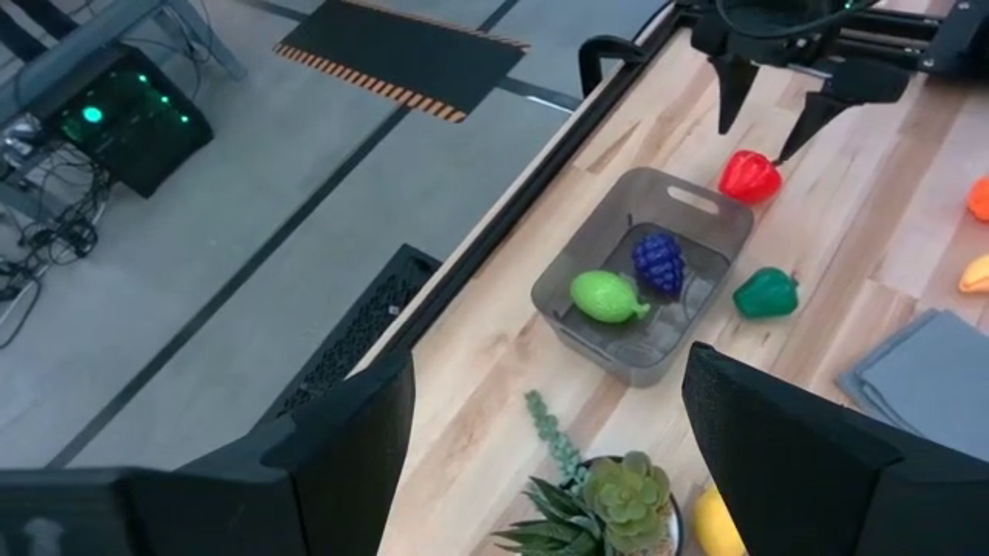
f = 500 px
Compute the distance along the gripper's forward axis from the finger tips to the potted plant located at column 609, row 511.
That'd be 19.4 cm.
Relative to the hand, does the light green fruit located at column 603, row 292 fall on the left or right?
Right for the light green fruit located at column 603, row 292.
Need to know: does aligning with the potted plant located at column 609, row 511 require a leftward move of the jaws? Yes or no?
no
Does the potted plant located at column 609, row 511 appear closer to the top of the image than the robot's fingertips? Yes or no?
No.
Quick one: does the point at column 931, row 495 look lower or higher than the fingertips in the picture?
The point at column 931, row 495 is lower in the picture.
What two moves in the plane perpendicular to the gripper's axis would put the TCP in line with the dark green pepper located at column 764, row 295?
The gripper should go 23.4 cm to the right and 11.4 cm down.
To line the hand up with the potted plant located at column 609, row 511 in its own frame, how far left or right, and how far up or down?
The in-plane displacement from the gripper axis to the potted plant located at column 609, row 511 amounts to 7.1 cm to the right and 23.1 cm down.
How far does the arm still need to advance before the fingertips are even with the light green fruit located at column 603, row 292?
About 36.8 cm.
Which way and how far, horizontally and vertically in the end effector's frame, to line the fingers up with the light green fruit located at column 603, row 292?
The in-plane displacement from the gripper axis to the light green fruit located at column 603, row 292 amounts to 9.1 cm to the right and 12.3 cm down.
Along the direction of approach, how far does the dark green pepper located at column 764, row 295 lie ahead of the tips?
About 33.5 cm.
